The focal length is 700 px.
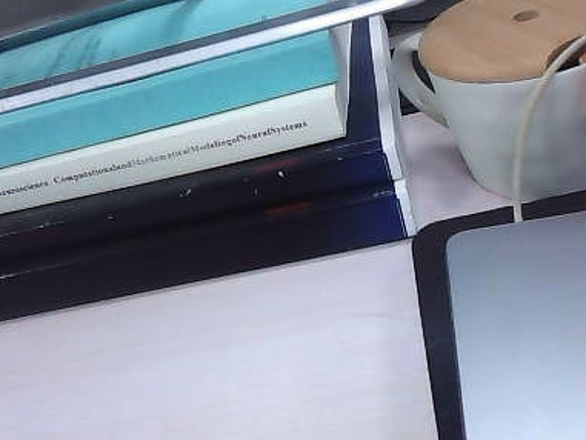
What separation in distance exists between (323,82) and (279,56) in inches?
1.01

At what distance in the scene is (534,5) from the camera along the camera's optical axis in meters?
0.33

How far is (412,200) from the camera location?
0.35m

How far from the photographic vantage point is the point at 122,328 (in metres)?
0.36

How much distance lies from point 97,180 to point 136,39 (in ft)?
0.30

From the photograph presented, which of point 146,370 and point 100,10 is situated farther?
point 100,10

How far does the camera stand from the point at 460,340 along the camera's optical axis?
0.825 feet

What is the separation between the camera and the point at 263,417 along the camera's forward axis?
28.2cm

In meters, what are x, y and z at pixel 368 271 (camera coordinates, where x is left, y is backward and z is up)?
(-0.037, -0.337, -0.025)

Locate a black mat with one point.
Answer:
(439, 331)

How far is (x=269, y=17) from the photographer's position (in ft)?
1.24

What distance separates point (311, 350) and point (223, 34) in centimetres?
17.4

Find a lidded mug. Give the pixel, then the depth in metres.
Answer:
[516,85], 0.297 metres

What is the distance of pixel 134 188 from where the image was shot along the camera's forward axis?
1.241ft

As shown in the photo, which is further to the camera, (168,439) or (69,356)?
(69,356)

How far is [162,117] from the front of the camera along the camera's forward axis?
1.213 ft

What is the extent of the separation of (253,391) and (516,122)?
165 millimetres

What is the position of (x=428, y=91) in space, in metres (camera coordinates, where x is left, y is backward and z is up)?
(-0.075, -0.386, 0.071)
